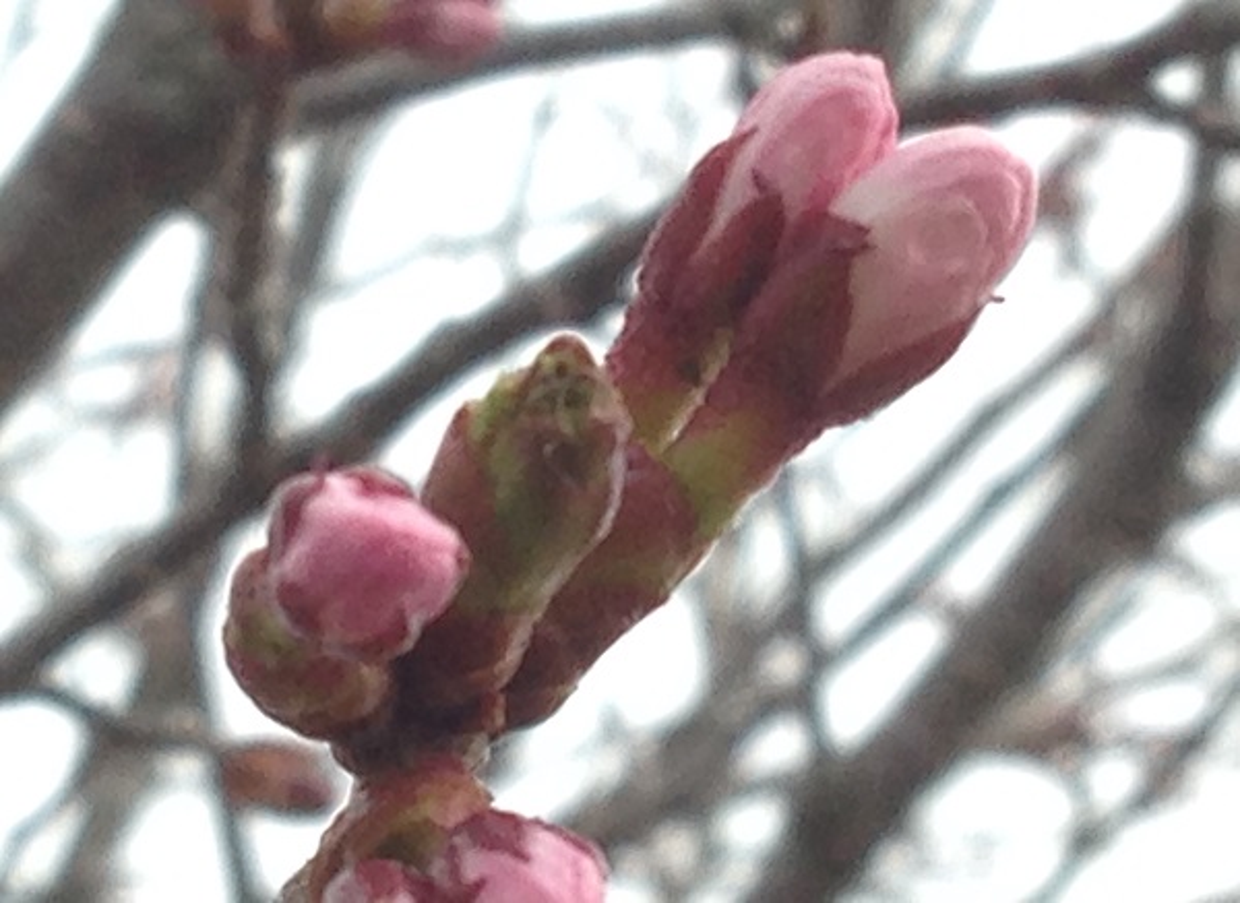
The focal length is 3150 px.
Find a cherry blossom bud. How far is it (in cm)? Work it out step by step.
Pixel: (745, 228)
Edge pixels: (629, 406), (856, 58)
Size in pixels = sqrt((856 - 629)^2 + (406 - 58)^2) = 415 px
Real size ≈ 1.3 cm
Depth = focal length * real size / size in pixels = 3150 * 1.3 / 415 = 9.9 cm
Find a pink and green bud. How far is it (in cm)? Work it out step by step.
Pixel: (856, 308)
Edge pixels: (687, 490), (1005, 151)
Size in pixels = sqrt((1005 - 687)^2 + (490 - 151)^2) = 465 px
Real size ≈ 1.4 cm
Depth = focal length * real size / size in pixels = 3150 * 1.4 / 465 = 9.5 cm
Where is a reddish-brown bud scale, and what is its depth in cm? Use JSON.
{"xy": [608, 589], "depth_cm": 9.4}
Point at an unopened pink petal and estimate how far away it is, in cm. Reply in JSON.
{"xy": [933, 236], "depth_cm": 9.7}
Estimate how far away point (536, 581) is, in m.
0.091
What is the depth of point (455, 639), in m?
0.092
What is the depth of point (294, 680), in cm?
9.1
